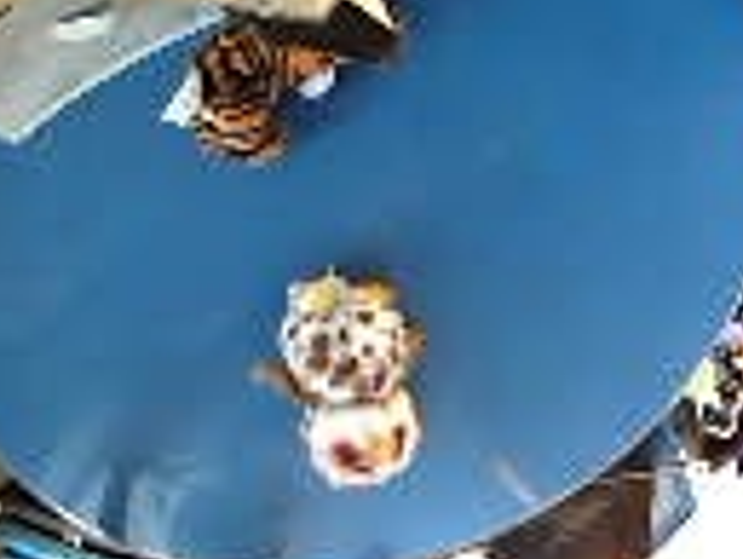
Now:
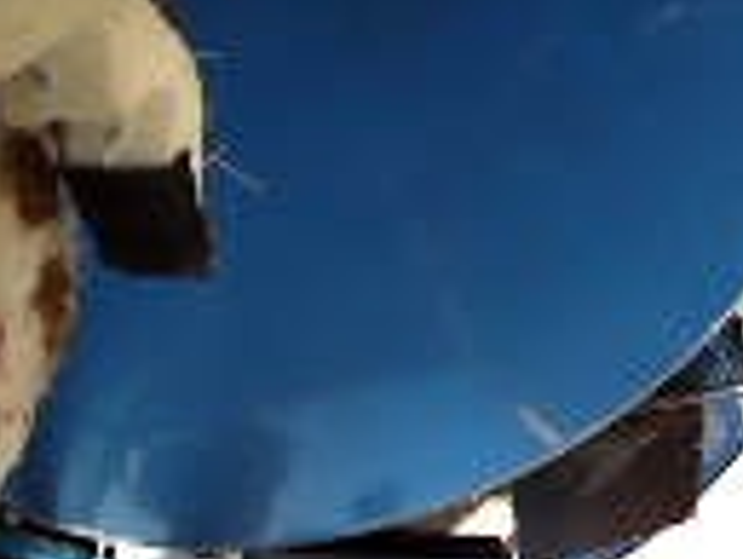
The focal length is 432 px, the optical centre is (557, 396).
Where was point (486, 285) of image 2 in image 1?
[478, 402]
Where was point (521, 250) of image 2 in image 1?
[503, 379]
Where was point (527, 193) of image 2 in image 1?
[509, 340]
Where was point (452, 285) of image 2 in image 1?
[455, 402]
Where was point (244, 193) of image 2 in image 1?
hidden
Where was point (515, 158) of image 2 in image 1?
[502, 316]
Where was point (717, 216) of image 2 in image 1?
[648, 348]
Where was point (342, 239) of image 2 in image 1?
hidden
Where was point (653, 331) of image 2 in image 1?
[596, 433]
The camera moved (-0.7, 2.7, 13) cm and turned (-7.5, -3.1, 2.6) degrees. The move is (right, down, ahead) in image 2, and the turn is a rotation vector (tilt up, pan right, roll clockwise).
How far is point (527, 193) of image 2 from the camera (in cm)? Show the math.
Same point in image 1: (509, 340)
Lens distortion: too large to triangulate
Estimated depth ≈ 25.7 cm
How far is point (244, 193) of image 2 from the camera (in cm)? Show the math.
Same point in image 1: hidden, so can't triangulate
Estimated depth ≈ 19.4 cm
